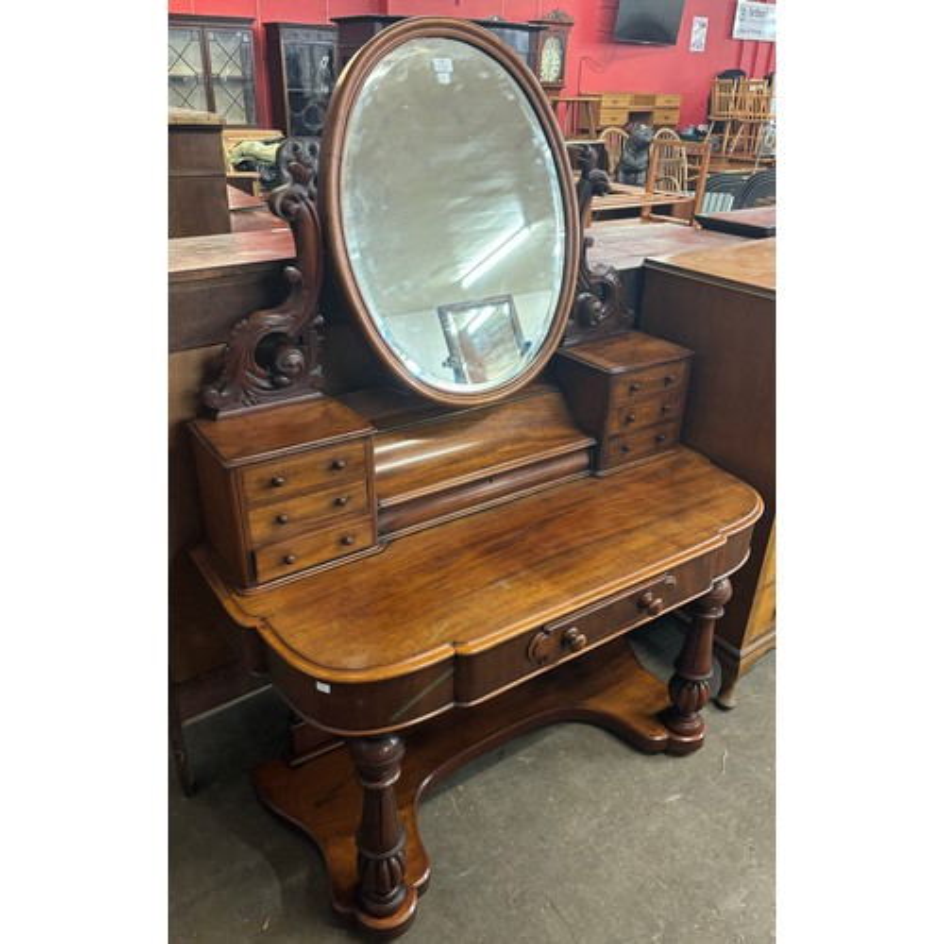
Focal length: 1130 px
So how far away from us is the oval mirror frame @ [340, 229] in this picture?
1.99 meters
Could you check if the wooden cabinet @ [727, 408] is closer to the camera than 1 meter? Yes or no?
no
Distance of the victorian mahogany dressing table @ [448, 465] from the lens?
2.24 meters
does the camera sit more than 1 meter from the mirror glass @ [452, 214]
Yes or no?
yes
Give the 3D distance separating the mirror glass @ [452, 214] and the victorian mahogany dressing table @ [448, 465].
0.48 meters
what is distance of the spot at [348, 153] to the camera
1.97 meters
